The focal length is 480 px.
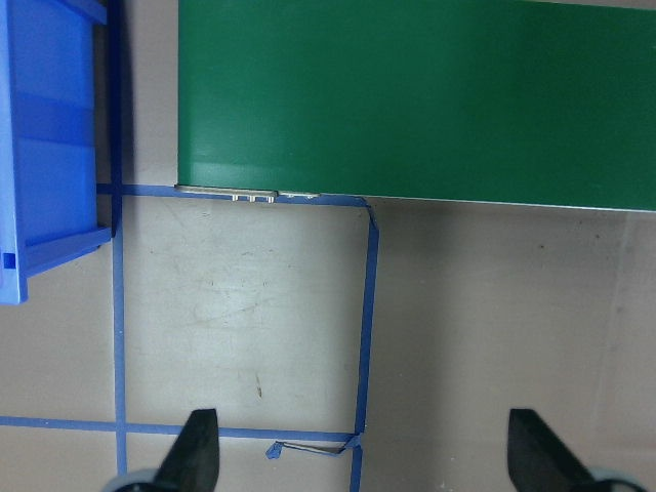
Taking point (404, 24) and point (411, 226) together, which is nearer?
point (404, 24)

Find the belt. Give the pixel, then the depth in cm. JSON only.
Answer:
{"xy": [410, 92], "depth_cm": 36.3}

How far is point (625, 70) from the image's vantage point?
363 millimetres

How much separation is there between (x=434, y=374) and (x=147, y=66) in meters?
0.395

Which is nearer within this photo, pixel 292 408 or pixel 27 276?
pixel 27 276

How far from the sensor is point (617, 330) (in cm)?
46.7

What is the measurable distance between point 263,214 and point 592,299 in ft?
1.077

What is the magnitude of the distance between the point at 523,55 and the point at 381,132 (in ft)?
0.396

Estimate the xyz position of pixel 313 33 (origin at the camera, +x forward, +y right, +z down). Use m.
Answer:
(0.354, -0.013, -0.160)

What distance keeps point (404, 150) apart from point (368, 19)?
9.9 cm

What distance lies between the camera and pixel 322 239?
450 mm

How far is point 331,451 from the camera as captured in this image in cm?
48.6

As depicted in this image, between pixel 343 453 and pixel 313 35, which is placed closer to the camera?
pixel 313 35

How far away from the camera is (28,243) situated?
0.332 metres

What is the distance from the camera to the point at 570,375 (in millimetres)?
475

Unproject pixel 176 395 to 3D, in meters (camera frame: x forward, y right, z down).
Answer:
(0.475, -0.154, 0.147)

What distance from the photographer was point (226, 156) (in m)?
0.368

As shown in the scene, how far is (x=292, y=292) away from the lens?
1.503 feet
